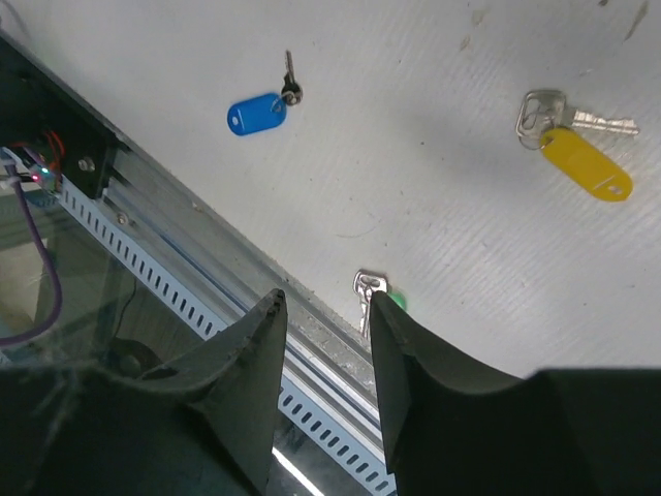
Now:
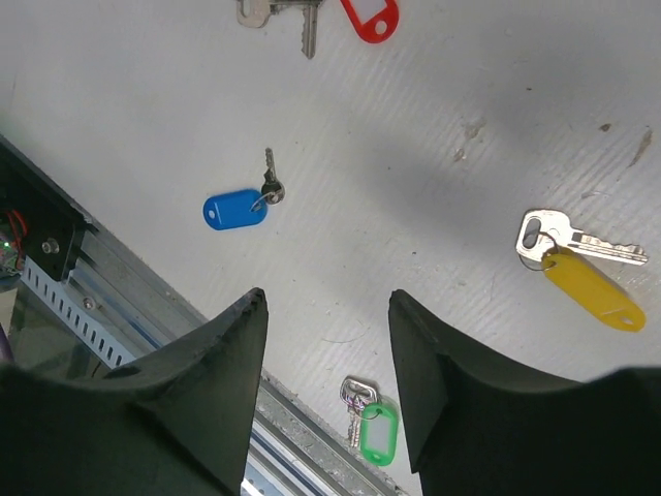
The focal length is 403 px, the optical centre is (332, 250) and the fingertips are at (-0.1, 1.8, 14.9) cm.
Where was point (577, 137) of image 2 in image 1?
[577, 15]
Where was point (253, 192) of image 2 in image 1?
[273, 95]
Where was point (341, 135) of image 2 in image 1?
[355, 32]
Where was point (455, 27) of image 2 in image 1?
out of view
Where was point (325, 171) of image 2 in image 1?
[340, 68]
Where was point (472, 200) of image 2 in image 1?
[476, 87]
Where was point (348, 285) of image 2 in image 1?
[361, 180]
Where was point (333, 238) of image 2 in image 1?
[347, 134]
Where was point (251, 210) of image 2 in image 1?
[271, 112]
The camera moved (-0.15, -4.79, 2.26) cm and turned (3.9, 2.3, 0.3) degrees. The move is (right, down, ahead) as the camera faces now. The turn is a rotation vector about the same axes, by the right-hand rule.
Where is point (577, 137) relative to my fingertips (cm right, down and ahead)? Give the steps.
In image 1: (577, 15)
Lens distortion: small
Corrected for the turn = (577, 15) rotated by (-3.9, -2.3, -0.3) degrees = (546, 54)
Disparity in y = 54 − 137 = -83 px
Pixels from centre = 54 − 250 = -196 px
Depth = (focal length × move down − pixels from centre × move ahead) / disparity = (403 × (-4.79) − (-196) × 2.26) / (-83) = (-1930.37 − (-442.96)) / (-83) = -1487.41 / (-83) = 17.9 cm
Right of the camera ≈ 11.0 cm
Down from the camera ≈ -5.1 cm
Offset = (right, down, depth) − fingertips = (11.0, -5.1, 17.9) − (-0.1, 1.8, 14.9) = (11.1, -6.9, 3.0) cm
Between the fingers? no
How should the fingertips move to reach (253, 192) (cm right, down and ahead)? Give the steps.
In image 1: (273, 95)
Lens distortion: small
Corrected for the turn = (273, 95) rotated by (-3.9, -2.3, -0.3) degrees = (257, 125)
Disparity in y = 125 − 192 = -67 px
Pixels from centre = 125 − 250 = -125 px
Depth = (focal length × move down − pixels from centre × move ahead) / disparity = (403 × (-4.79) − (-125) × 2.26) / (-67) = (-1930.37 − (-282.5)) / (-67) = -1647.87 / (-67) = 24.6 cm
Right of the camera = (x − centre x) × depth / focal length = (253 − 332) × 24.6 / 403 = -4.8 cm
Down from the camera = (y − centre y) × depth / focal length = (192 − 250) × 24.6 / 403 = -3.5 cm
Offset = (right, down, depth) − fingertips = (-4.8, -3.5, 24.6) − (-0.1, 1.8, 14.9) = (-4.7, -5.3, 9.7) cm
Between the fingers? no
